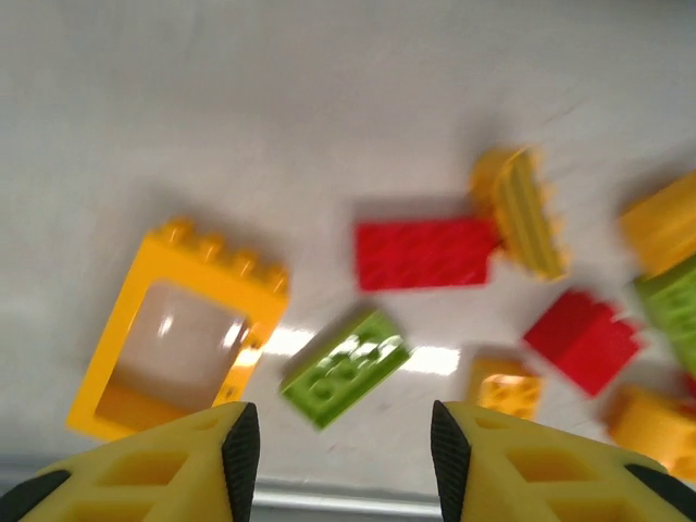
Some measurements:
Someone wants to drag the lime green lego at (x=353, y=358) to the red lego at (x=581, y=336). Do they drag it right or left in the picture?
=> Right.
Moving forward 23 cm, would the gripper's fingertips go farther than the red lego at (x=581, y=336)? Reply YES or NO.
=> YES.
